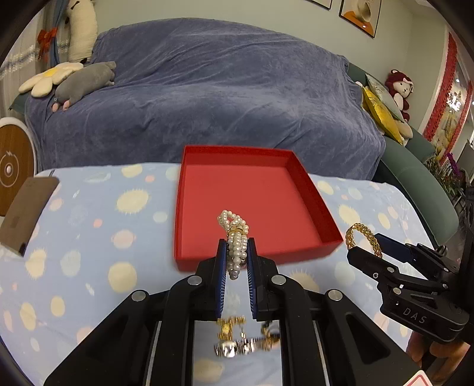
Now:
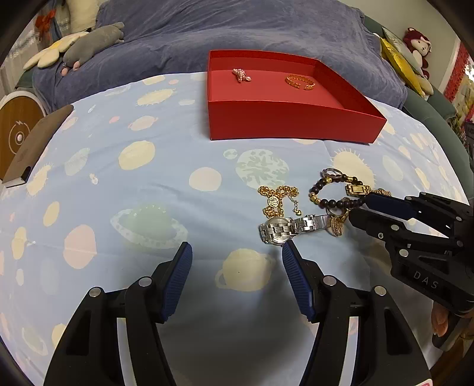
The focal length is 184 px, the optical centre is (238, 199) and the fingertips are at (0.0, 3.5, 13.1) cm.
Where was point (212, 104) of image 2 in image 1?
[180, 260]
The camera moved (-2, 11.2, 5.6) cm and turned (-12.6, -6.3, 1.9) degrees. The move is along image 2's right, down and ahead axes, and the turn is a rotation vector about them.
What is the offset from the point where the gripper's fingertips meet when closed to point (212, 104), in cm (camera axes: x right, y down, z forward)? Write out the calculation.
Match in image 1: (180, 260)
Lens distortion: too large to triangulate
Depth ≈ 15.3 cm
Right of the camera ≈ -2.4 cm
Down from the camera ≈ -8.9 cm
From the fingertips = (right, down, depth) - fingertips = (-2.4, -8.9, 15.3) - (0.0, 3.5, 13.1) = (-2.4, -12.4, 2.2) cm
Between the fingers? no
